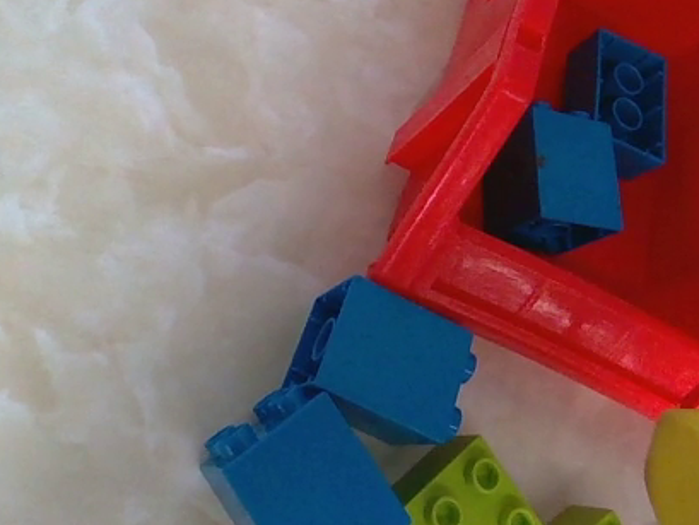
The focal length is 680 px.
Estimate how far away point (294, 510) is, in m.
0.156
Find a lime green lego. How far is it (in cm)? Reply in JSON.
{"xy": [474, 524], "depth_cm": 17.9}
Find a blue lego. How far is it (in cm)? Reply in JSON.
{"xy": [385, 356], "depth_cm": 17.6}
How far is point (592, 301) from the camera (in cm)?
18.7
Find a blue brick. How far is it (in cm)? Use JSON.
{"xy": [614, 77], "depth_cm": 24.8}
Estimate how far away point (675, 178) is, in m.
0.258
